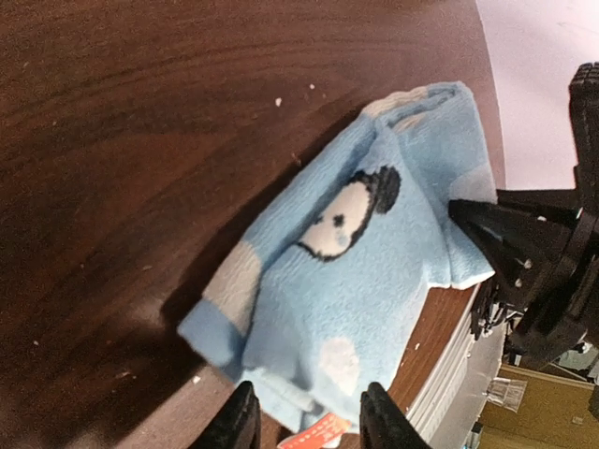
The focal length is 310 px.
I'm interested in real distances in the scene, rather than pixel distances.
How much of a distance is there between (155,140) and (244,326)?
68 millimetres

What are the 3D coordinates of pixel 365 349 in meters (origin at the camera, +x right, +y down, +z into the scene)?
(0.027, 0.054, 0.139)

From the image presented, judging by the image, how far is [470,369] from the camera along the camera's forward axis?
40.8 centimetres

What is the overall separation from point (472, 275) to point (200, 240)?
16.6cm

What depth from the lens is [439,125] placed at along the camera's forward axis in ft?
0.47

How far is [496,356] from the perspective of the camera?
62.3 cm

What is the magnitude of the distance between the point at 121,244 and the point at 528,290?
182mm

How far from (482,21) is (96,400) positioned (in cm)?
60.5

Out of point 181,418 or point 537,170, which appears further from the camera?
point 537,170

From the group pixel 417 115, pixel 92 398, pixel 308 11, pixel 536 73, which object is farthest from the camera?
pixel 536 73

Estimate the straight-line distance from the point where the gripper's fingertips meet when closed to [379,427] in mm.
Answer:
32

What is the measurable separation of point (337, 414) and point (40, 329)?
12.5 cm

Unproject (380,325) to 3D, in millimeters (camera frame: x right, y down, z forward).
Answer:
(36, 45, 147)

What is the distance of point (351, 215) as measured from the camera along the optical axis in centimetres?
12.3

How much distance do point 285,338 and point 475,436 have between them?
80.9 centimetres

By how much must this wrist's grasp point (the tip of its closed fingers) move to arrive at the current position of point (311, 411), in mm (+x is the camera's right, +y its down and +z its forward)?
(1, 23, 28)

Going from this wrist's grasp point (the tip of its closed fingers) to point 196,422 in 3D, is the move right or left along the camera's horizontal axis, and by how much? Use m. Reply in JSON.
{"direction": "left", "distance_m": 0.044}

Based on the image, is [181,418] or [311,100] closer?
[181,418]

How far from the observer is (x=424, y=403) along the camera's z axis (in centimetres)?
28.1

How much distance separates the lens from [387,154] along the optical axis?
138mm

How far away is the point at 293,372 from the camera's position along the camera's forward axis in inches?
4.08

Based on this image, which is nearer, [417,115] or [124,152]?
[124,152]

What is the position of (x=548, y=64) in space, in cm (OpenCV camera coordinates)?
(38.6, -27.1, 35.0)

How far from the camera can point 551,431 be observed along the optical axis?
159.4 centimetres

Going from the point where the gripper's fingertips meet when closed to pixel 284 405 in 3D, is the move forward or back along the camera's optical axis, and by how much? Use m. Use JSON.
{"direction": "forward", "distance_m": 0.020}

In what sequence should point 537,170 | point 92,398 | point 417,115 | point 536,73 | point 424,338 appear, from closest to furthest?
point 92,398
point 417,115
point 424,338
point 536,73
point 537,170

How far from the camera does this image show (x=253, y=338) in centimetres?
10.3
